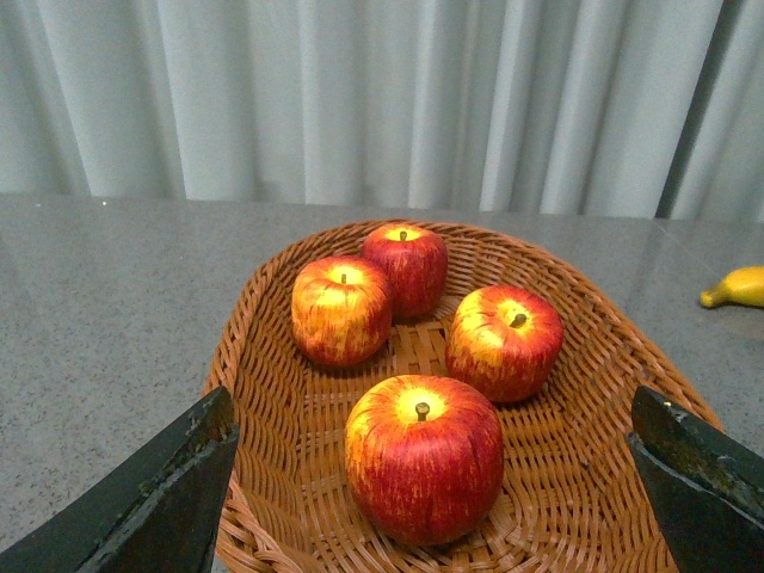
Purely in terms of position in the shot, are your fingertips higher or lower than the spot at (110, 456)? Higher.
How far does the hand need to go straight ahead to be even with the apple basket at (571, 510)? About 2.9 inches.
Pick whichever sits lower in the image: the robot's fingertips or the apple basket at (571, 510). The apple basket at (571, 510).
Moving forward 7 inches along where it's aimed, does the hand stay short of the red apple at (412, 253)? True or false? True.
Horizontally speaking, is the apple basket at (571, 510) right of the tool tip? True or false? True.
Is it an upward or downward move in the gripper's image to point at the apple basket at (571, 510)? Down.
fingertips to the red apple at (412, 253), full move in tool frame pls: Right by 0.5 inches, down by 3.0 inches and forward by 9.2 inches.
